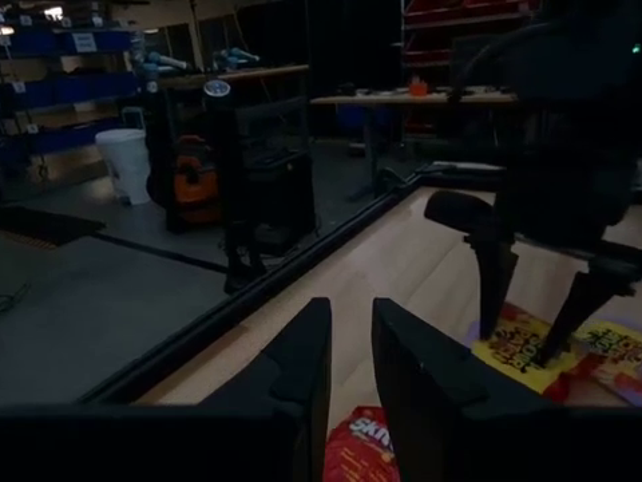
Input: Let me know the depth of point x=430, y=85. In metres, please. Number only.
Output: 3.41
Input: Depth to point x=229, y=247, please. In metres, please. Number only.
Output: 2.31
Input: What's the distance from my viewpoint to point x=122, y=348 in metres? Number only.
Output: 1.86
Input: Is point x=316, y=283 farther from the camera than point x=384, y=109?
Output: no
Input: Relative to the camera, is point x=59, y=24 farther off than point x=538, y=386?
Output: yes
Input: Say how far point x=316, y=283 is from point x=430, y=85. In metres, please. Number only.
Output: 3.30
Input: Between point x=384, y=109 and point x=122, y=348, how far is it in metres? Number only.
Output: 2.74
